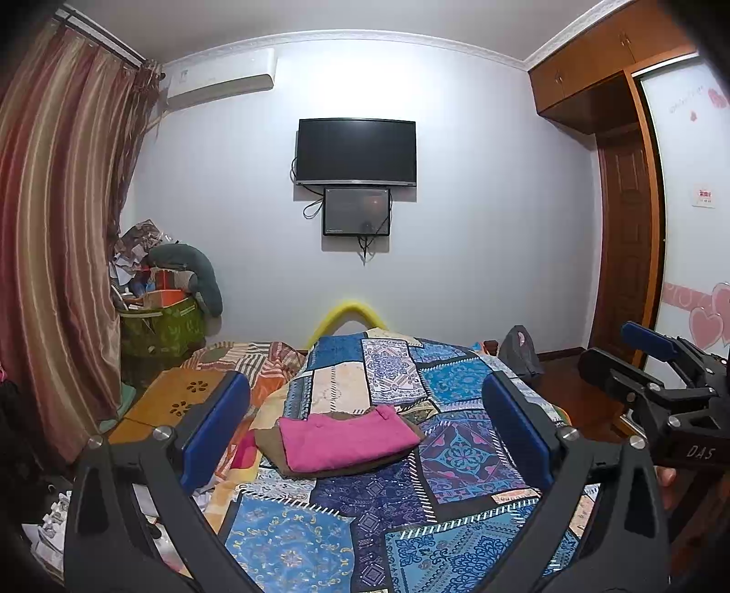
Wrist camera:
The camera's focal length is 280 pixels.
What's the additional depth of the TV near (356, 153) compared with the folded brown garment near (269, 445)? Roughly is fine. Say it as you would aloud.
one hundred two centimetres
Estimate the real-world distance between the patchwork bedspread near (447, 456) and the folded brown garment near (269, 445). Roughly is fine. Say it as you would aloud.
thirty-seven centimetres
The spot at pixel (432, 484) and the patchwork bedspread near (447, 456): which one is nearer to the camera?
the spot at pixel (432, 484)
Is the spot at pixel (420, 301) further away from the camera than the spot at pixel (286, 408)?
yep
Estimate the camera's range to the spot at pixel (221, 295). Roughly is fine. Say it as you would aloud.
one hundred sixty-nine centimetres
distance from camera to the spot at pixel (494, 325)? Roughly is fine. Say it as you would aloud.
one hundred ninety centimetres
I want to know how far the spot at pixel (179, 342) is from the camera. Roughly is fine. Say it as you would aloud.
one hundred thirty-two centimetres
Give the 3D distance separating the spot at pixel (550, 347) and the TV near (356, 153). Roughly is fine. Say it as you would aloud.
two hundred fourteen centimetres
